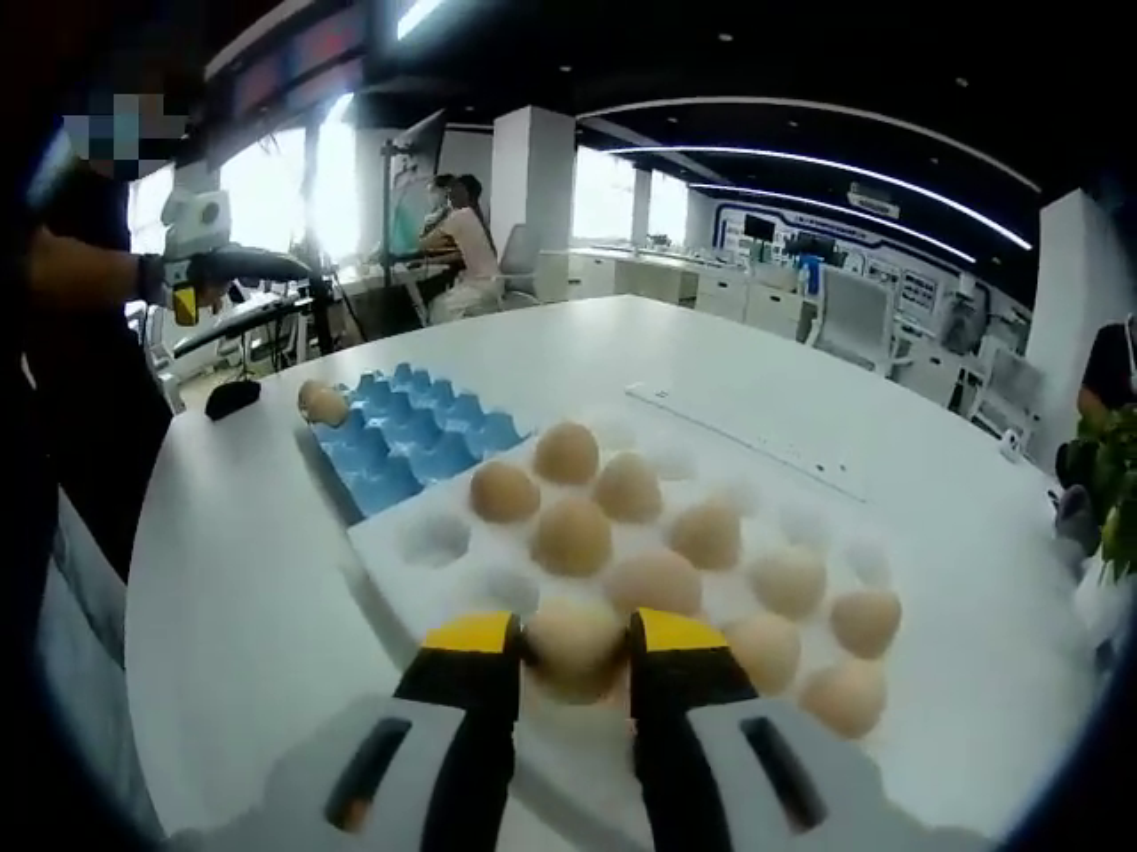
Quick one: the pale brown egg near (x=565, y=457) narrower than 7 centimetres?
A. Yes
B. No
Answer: A
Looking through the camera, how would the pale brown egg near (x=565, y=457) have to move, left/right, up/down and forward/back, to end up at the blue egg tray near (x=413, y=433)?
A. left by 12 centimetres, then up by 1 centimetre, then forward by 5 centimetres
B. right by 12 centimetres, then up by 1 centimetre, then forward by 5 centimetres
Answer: A
